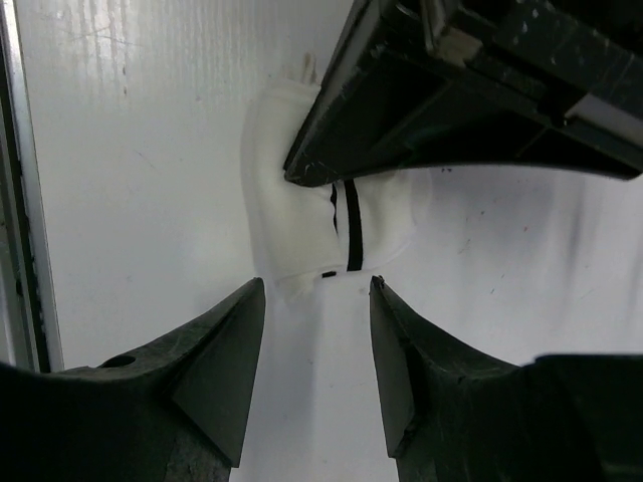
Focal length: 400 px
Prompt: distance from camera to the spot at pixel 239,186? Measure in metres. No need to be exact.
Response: 0.17

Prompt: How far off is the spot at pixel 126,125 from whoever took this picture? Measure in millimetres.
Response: 156

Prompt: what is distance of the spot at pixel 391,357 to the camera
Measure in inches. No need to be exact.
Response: 4

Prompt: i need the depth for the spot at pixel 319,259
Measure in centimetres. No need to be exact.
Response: 18

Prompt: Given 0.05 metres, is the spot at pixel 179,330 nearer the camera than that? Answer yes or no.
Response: no

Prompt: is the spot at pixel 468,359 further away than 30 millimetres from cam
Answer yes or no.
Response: yes

